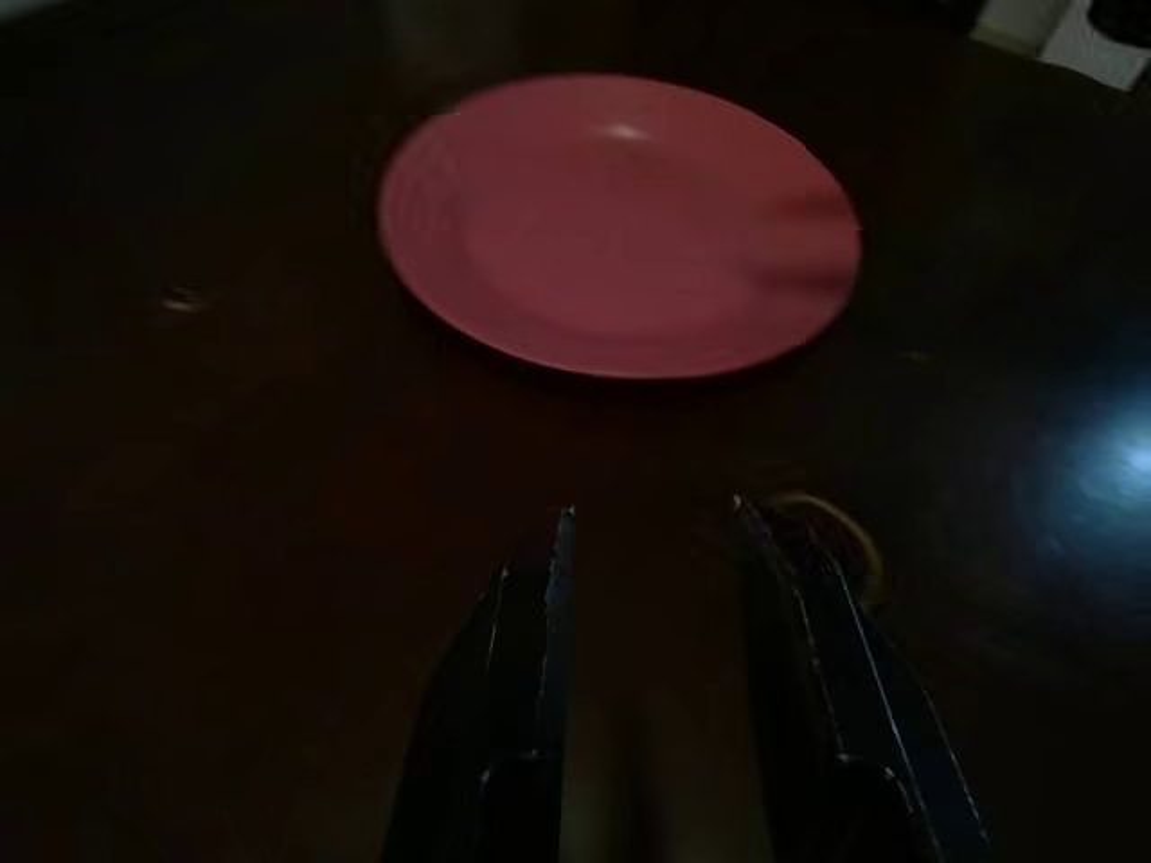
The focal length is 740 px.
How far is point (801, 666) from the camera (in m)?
0.075
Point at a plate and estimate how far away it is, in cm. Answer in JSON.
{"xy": [608, 225], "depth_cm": 33.4}
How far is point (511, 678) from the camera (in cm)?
7.4
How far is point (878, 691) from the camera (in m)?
0.071
